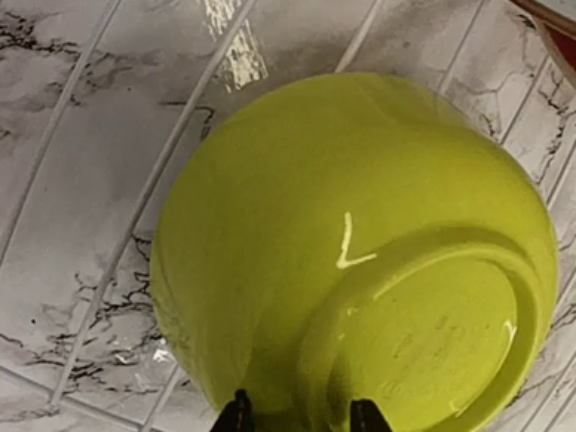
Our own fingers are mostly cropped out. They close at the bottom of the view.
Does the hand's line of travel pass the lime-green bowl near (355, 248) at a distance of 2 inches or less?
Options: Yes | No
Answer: Yes
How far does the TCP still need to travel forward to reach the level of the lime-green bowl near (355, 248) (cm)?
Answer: 1.2 centimetres.
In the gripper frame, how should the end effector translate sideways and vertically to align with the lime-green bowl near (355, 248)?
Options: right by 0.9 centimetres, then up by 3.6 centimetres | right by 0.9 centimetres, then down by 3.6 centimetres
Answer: right by 0.9 centimetres, then up by 3.6 centimetres
